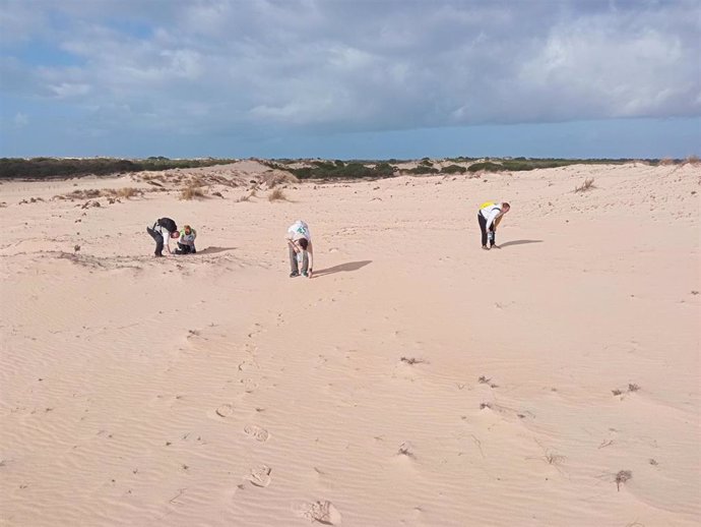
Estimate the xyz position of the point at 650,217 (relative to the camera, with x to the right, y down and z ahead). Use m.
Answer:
(8.77, -1.35, 16.41)

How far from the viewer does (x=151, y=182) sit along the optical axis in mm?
33375

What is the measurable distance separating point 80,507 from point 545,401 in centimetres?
398

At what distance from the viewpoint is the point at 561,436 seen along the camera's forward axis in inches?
179

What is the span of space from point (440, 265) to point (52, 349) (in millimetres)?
7270

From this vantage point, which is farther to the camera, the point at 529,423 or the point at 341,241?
the point at 341,241

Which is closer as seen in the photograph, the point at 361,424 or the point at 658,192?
the point at 361,424

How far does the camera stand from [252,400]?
5.69 m

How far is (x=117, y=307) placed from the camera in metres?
9.46

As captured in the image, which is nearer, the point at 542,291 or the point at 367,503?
the point at 367,503

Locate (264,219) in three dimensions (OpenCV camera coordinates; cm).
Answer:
(-309, -159, 2025)

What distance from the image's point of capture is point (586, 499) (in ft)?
12.2

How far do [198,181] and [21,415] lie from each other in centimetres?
2939

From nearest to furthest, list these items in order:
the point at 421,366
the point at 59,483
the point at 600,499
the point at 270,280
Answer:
1. the point at 600,499
2. the point at 59,483
3. the point at 421,366
4. the point at 270,280

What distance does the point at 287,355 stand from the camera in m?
7.00

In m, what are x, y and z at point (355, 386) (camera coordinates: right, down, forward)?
(0.05, 1.30, 5.97)

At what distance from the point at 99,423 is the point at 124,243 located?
1117 cm

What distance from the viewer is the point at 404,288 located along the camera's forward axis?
1002cm

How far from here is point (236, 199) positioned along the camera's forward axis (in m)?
25.2

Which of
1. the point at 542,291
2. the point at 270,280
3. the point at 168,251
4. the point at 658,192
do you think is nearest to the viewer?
the point at 542,291

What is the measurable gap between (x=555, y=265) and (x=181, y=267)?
7.52m

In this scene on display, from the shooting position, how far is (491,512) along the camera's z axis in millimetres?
3711

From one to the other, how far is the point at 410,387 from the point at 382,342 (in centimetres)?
150
